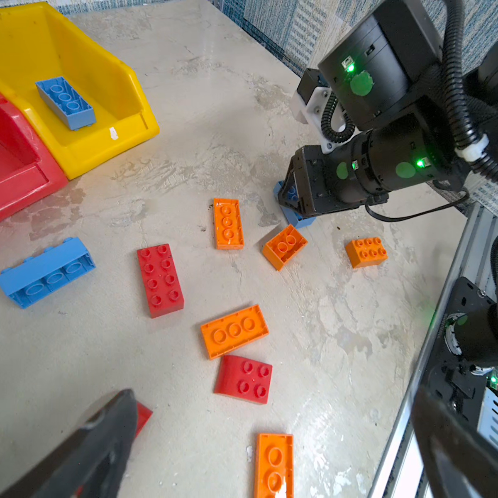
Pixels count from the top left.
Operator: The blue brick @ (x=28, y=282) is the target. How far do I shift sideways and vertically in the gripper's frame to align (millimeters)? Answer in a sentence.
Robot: The in-plane displacement from the gripper axis to the blue brick @ (x=28, y=282) amounts to 202 mm to the left and 43 mm down.
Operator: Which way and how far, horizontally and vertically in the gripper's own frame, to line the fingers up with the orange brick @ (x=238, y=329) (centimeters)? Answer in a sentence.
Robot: To line the gripper up with the orange brick @ (x=238, y=329) in its own frame, it should move 3.9 cm to the left and 11.5 cm down.
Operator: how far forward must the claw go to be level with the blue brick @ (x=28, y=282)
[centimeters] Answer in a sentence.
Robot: The approach depth from the fingertips to the blue brick @ (x=28, y=282) is about 12.6 cm.
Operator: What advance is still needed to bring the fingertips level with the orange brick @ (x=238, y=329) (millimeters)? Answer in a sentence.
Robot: Depth-wise, along the approach, the orange brick @ (x=238, y=329) lies in front of the fingers by 153 mm.
